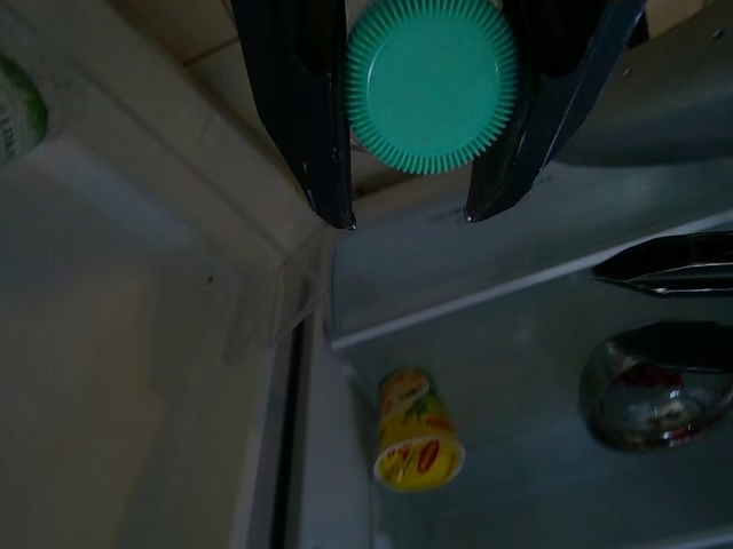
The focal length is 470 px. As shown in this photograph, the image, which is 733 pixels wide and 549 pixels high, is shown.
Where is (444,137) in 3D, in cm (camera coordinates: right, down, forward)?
(1.3, -2.2, 7.7)

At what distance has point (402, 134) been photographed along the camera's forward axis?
77 millimetres

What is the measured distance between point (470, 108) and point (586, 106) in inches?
0.74

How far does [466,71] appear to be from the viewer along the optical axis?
70mm

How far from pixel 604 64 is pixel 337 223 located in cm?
5.6

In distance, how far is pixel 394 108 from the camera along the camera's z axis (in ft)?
0.242

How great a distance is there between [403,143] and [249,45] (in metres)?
0.028

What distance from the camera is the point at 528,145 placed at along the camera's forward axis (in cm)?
7.9

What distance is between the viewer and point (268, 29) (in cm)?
6.4

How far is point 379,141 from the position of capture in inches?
3.05

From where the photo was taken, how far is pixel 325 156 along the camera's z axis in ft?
0.267

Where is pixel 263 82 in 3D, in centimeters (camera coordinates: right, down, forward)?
(-1.6, -2.9, 7.1)

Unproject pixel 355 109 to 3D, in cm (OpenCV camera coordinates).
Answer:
(-0.2, -2.5, 7.4)

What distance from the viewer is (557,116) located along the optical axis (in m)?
0.074

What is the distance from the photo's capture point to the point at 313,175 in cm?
8.5

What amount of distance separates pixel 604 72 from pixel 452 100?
2.3 cm

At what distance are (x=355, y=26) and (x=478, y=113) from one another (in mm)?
23
